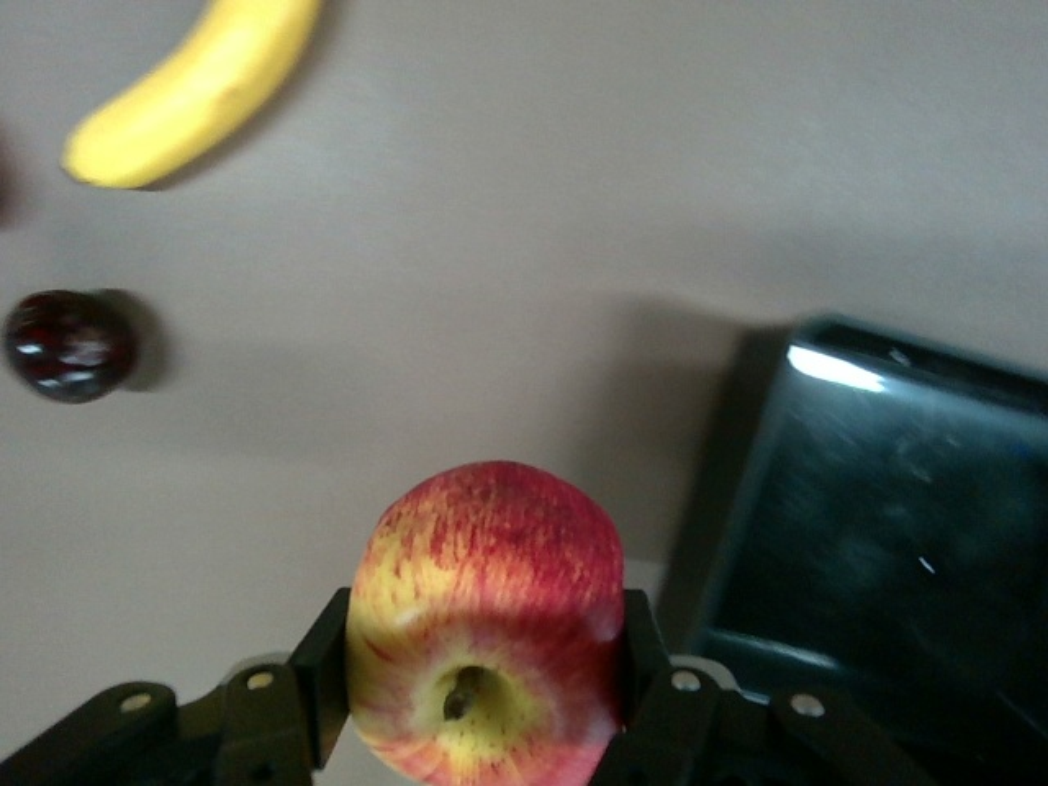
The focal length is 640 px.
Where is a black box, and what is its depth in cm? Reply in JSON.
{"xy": [885, 541], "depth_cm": 40.8}
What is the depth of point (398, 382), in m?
0.380
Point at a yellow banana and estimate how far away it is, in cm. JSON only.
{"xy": [197, 90], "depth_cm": 29.7}
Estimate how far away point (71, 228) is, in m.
0.354
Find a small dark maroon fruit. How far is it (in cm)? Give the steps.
Pixel: (66, 346)
Opposite edges: (32, 389), (105, 301)
Apparent span = √((105 − 32)² + (389 − 301)²) = 114 px
Actual span ≈ 5.8 cm
Depth = focal length × actual span / apparent span = 640 × 5.8 / 114 = 32.6 cm
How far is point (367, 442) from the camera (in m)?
0.393
